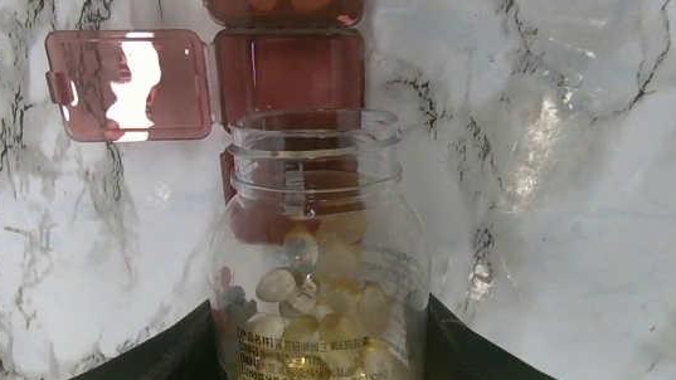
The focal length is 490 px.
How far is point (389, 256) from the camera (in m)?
0.099
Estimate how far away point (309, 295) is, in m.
0.096
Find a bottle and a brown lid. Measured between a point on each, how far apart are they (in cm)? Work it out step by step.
Bottle: at (319, 295), depth ≈ 9.6 cm
Brown lid: at (123, 86), depth ≈ 12.5 cm
Gap in the image plane ≈ 7.2 cm
Depth gap = 12.5 - 9.6 = 2.9 cm
Straight-line distance = √(gap in the image plane² + depth gap²) = √(7.2² + 2.9²) = 7.8 cm
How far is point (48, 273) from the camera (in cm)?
18.5
